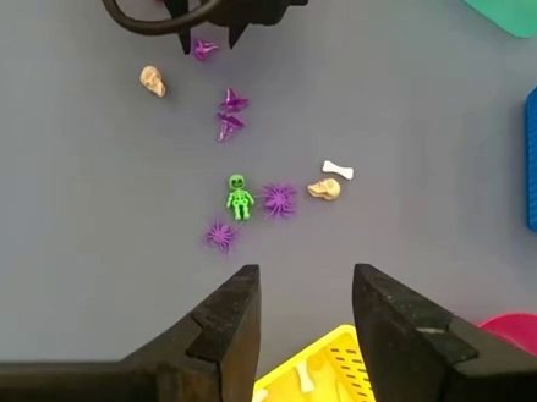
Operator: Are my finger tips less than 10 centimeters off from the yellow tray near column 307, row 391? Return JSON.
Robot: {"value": false}
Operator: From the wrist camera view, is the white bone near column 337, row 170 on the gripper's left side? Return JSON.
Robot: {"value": false}
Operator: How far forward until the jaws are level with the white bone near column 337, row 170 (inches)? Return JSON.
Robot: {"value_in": 8.6}
